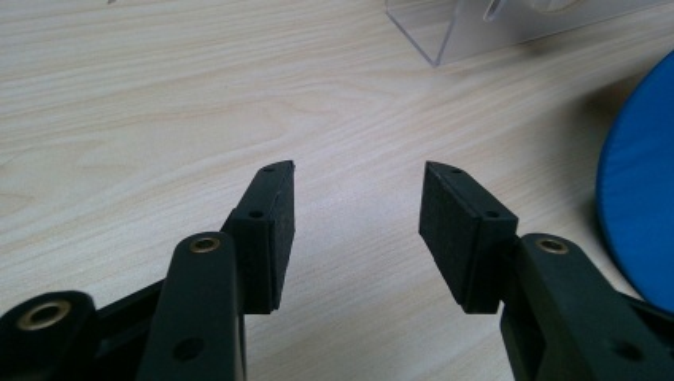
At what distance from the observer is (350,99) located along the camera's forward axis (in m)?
0.20

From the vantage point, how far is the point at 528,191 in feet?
0.58

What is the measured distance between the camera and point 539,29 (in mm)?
234

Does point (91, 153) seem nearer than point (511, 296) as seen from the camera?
No

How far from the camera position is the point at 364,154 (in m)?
0.18

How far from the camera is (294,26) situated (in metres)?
0.23

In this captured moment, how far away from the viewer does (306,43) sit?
8.68 inches

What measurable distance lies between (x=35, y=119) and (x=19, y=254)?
74 millimetres

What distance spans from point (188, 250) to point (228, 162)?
103 mm

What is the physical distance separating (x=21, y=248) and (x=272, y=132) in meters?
0.12

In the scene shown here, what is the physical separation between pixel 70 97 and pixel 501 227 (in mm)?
213

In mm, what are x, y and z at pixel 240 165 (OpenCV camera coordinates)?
(-47, -12, 168)

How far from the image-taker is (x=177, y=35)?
213mm

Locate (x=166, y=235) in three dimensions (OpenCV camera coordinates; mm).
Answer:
(-73, 19, 146)

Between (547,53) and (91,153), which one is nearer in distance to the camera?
(91,153)

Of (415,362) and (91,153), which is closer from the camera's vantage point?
(415,362)

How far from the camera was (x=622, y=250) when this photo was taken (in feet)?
0.51
